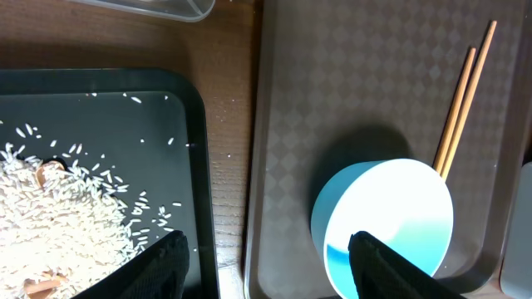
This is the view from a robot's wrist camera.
Input: Is the black tray located at <104, 121> on the gripper's right or left side? Answer in JSON.
Output: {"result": "left"}
Input: Along the gripper's pointing direction, how far is the fingertip plane from the black tray located at <104, 121> in mm? Answer in JSON.
Output: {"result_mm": 94}
Input: Vertically, in the tool's frame, how far is it from the tool tip's line to the black tray located at <104, 121> in mm? Answer in JSON. Use signs: + is up.
Output: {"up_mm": 12}
